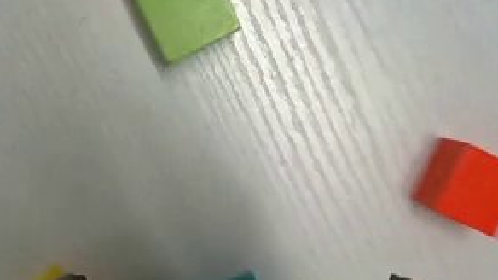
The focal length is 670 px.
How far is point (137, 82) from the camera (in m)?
0.231
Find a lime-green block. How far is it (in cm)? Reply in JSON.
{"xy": [183, 2], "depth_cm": 20.5}
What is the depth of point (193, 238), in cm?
24.3
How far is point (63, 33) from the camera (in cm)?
22.5
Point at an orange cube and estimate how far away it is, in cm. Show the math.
Position in the image: (466, 183)
Endpoints: (452, 219), (485, 152)
Apparent span = sqrt((485 - 452)**2 + (219 - 152)**2) = 75 px
Actual span ~ 2.5 cm
Distance = focal length * actual span / apparent span = 670 * 2.5 / 75 = 22.3 cm
